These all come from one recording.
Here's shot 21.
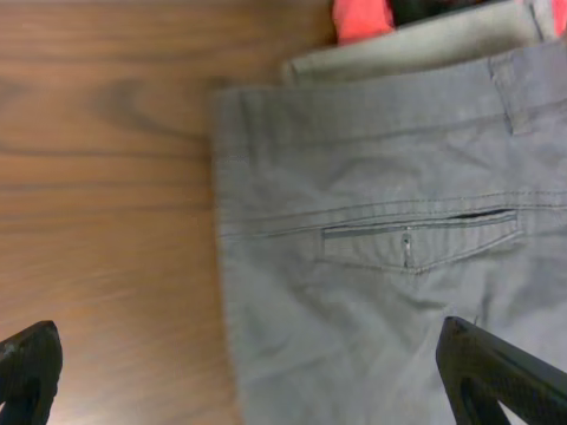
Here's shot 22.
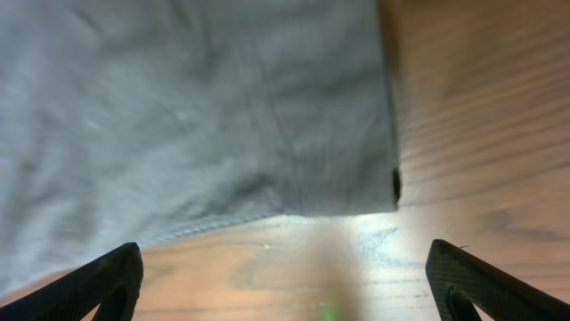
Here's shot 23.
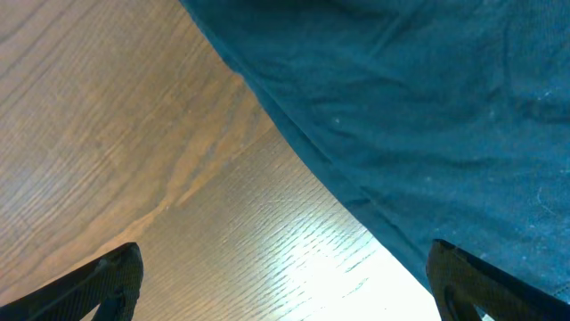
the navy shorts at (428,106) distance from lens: 8.8 in.
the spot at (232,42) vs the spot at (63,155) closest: The spot at (232,42).
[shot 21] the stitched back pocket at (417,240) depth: 10.1 in.
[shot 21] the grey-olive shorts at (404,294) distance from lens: 10.2 in.
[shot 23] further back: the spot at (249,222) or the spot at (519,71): The spot at (249,222).
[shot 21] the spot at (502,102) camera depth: 10.1 in.
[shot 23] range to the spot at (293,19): 9.1 in.
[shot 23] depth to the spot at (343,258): 10.3 in.
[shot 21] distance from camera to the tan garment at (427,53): 10.3 in.
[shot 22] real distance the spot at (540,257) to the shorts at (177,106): 8.7 in.
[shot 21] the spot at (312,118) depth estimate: 9.7 in.
